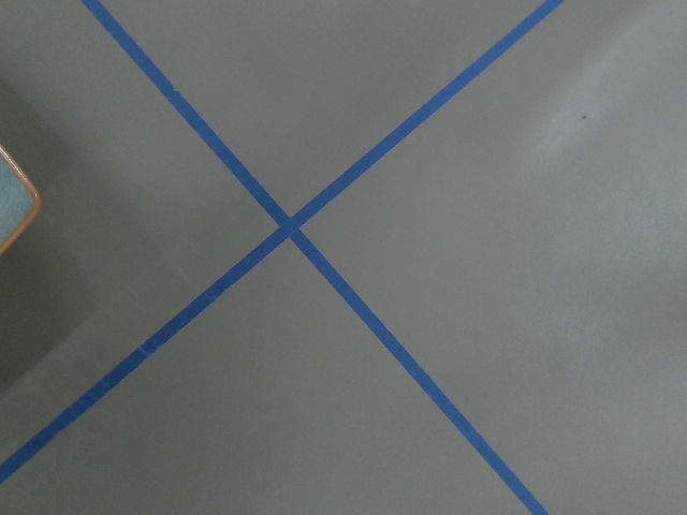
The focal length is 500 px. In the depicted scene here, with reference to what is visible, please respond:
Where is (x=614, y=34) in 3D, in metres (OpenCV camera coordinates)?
(0.231, -0.192, 0.423)

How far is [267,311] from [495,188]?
0.21 meters

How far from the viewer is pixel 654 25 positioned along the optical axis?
428 millimetres

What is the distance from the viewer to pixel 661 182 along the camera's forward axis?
0.42 m

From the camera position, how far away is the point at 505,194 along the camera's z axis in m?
0.40

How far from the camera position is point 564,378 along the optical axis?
0.40 metres

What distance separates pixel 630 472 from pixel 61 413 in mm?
438

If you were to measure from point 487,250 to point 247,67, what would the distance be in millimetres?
235

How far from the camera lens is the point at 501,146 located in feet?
1.33

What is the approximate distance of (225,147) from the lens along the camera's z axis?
1.227 ft

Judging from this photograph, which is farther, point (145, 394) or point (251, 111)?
point (251, 111)

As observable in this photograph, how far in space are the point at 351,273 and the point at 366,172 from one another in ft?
0.26

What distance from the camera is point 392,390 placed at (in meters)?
0.38

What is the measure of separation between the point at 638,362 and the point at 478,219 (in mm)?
179

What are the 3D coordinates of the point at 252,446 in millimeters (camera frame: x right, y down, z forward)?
(-66, 137, 363)

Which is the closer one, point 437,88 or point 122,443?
point 122,443

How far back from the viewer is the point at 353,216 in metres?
0.39

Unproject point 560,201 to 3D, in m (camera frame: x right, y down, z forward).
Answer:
(0.178, -0.048, 0.409)

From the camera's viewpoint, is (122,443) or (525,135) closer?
(122,443)

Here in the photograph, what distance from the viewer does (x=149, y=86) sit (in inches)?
14.53

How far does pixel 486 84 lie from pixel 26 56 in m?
0.35
